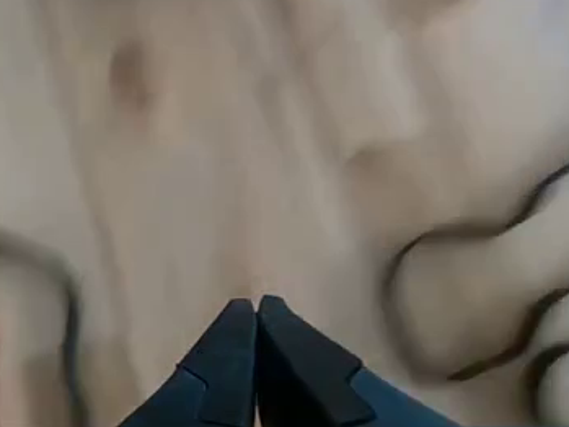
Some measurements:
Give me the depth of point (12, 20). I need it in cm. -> Close to 21.7 cm.
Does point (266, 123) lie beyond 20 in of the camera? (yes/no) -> No.
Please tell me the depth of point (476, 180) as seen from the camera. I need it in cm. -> 21.9 cm, roughly.
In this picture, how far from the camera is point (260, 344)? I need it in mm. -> 83 mm.
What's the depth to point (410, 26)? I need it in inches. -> I'd estimate 9.3 in.
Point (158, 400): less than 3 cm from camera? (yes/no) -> No.
